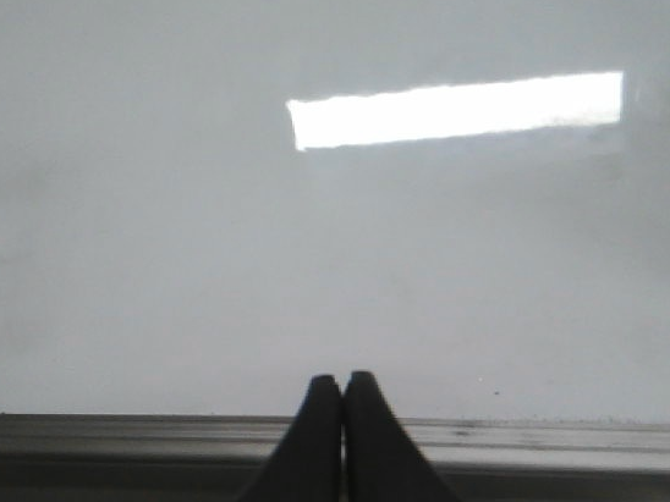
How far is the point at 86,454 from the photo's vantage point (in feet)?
0.89

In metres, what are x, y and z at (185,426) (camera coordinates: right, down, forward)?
(-0.067, 0.079, 0.271)

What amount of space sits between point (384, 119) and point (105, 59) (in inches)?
6.27

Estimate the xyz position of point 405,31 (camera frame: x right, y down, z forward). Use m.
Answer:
(0.037, -0.115, 0.314)

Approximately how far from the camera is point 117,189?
0.31 m

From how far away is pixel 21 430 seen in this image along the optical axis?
28.2 centimetres

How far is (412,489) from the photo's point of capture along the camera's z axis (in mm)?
74

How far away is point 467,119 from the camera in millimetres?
297

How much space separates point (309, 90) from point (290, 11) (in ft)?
0.16

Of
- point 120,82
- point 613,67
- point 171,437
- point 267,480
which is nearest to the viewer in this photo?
point 267,480

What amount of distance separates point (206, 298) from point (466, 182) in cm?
13.7

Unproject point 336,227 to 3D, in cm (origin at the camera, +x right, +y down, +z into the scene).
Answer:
(0.1, -1.1, 29.1)

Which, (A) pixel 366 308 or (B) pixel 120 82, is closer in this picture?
(A) pixel 366 308

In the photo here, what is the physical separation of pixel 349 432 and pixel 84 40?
0.32 metres

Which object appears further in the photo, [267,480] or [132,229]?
[132,229]

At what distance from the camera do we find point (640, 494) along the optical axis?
0.813ft

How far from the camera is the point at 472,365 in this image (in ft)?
0.87

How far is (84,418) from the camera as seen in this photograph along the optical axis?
0.28 meters

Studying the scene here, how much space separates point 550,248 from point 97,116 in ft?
0.80

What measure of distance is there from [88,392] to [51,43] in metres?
0.20

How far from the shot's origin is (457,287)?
0.27m

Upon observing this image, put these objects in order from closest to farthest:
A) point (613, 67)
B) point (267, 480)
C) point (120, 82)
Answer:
point (267, 480), point (613, 67), point (120, 82)

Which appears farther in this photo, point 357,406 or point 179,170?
point 179,170
